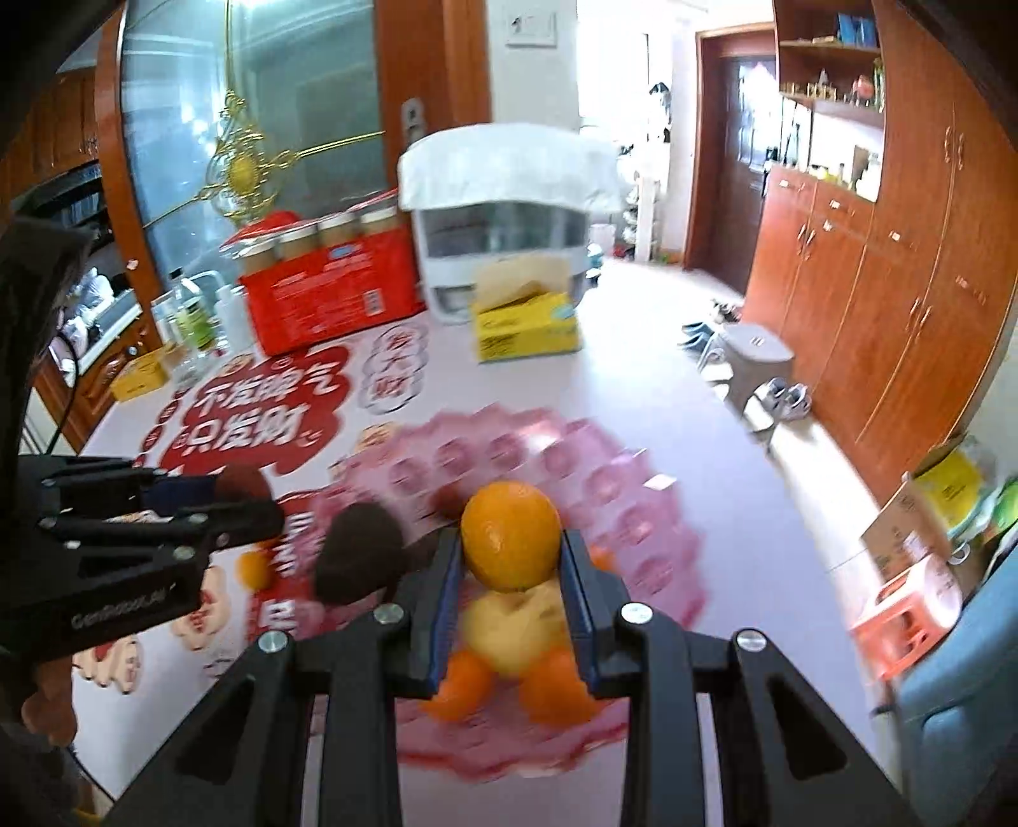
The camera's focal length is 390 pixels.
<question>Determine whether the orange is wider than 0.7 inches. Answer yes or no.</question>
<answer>Yes.</answer>
